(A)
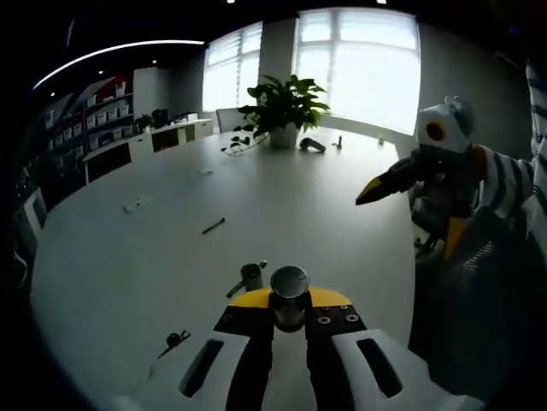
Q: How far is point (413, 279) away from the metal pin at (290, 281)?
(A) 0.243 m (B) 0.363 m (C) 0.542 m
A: A
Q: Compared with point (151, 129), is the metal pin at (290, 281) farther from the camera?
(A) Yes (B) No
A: B
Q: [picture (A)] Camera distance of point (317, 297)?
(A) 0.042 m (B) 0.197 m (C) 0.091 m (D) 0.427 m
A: C
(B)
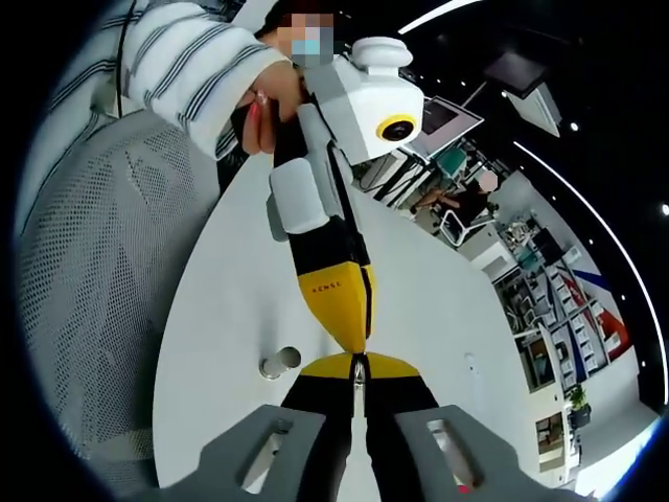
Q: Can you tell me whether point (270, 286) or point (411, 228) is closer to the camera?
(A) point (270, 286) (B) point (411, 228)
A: A
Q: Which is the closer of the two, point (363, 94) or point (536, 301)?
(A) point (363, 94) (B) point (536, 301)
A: A
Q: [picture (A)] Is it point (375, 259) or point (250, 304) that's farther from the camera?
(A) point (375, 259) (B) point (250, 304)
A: A
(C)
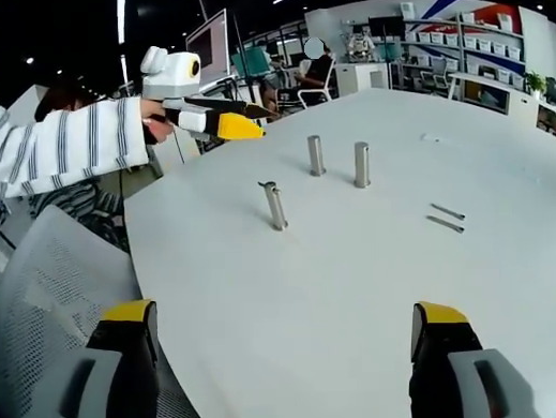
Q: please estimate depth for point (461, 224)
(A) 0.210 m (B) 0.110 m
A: A
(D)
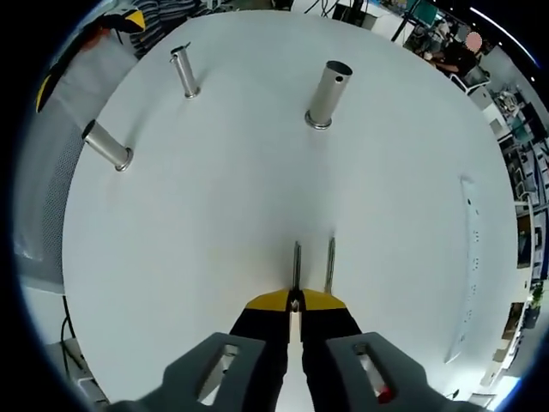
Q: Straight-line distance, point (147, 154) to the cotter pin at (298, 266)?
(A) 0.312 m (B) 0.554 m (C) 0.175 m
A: C
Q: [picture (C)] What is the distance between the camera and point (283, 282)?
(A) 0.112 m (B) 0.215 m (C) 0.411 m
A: B
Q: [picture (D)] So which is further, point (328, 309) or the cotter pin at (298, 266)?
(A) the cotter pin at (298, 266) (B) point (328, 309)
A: A
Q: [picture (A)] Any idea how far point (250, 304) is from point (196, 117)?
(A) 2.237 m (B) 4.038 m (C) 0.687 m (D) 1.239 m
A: B
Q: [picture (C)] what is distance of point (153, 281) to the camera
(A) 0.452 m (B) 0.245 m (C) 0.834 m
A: B
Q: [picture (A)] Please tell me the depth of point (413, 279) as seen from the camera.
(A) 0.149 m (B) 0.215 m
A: B
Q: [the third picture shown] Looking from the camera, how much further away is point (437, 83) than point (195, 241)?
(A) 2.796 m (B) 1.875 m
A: A
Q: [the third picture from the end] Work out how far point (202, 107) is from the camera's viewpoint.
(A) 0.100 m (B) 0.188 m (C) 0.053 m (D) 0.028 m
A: A
